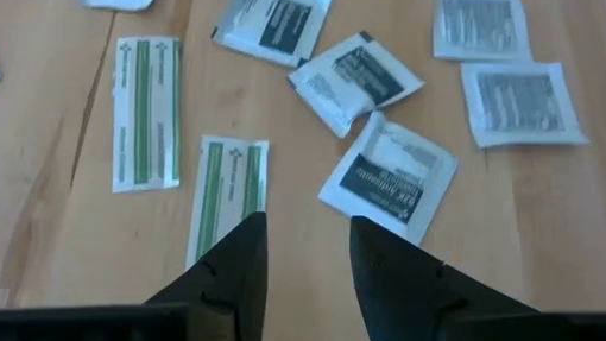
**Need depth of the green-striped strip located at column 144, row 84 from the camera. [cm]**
20.8 cm

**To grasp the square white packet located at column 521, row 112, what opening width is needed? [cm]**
5.7 cm

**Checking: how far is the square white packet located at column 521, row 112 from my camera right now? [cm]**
20.3 cm

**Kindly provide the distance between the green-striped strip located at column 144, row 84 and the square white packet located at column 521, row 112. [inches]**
8.0 in

